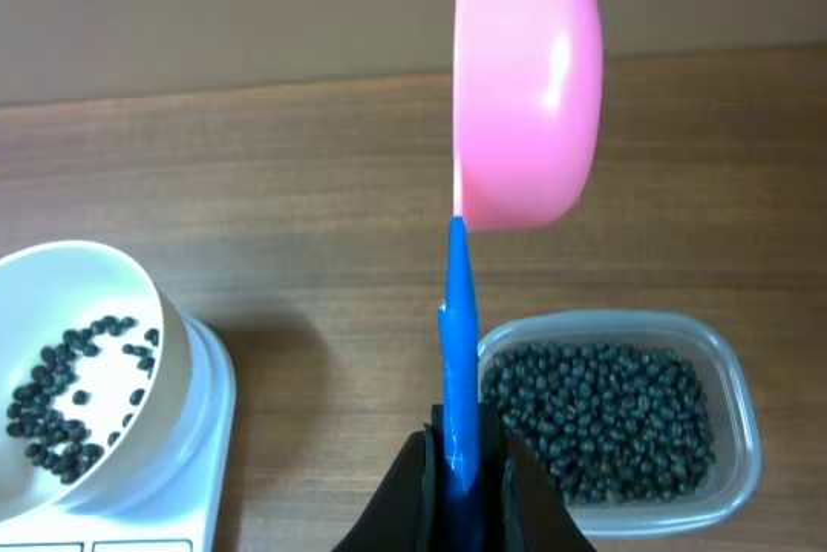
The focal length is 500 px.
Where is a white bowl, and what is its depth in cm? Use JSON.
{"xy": [62, 284], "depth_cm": 33.6}
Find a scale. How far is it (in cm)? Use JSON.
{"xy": [156, 514], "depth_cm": 31.9}
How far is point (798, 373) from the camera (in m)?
0.347
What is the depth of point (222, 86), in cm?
51.3
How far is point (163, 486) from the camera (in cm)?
32.4
